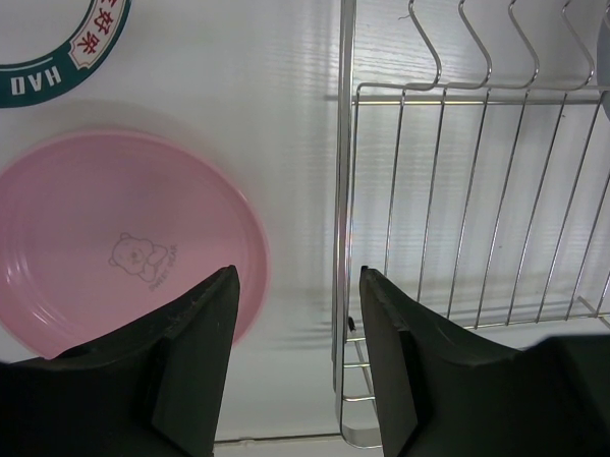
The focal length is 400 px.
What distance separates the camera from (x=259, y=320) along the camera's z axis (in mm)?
341

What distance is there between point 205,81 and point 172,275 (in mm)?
147

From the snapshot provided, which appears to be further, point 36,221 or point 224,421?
point 224,421

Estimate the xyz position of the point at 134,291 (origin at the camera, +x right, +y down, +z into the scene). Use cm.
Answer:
(-13.2, 4.9, 31.3)

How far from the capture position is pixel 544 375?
0.03m

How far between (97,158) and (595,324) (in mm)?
476

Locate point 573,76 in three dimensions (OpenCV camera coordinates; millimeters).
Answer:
(204, -115, 293)

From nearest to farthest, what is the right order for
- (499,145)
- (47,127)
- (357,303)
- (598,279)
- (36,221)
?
(47,127), (36,221), (499,145), (357,303), (598,279)

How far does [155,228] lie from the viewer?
0.30m

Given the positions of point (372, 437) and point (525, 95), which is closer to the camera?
point (372, 437)

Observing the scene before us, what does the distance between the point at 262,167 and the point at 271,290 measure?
10.4 cm

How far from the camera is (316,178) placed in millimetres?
298

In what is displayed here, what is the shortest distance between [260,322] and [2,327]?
18.7 cm

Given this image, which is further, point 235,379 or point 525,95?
point 235,379

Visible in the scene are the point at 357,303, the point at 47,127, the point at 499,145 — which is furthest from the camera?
the point at 357,303

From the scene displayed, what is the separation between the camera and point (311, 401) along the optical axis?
1.267ft

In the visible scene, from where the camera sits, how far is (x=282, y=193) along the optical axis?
0.983 ft

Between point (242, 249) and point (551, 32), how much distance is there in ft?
0.91

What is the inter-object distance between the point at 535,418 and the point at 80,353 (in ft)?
0.24

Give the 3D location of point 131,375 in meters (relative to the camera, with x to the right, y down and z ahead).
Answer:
(-0.027, 0.023, 0.063)

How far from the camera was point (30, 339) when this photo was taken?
304mm

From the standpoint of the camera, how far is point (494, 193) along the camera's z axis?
323mm

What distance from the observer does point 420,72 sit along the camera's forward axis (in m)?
0.28
